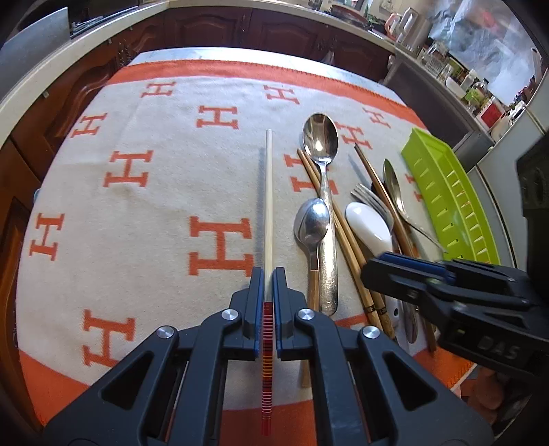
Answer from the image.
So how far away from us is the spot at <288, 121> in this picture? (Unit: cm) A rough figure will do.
About 23 cm.

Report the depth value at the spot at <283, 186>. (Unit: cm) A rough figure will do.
Estimated at 18 cm.

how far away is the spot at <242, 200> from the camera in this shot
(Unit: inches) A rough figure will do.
Depth: 7 in.

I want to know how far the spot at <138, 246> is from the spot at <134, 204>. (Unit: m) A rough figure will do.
Roughly 0.04 m.

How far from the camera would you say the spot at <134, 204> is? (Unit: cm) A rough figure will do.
Depth: 15 cm.

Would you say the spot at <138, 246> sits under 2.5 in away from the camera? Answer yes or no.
no

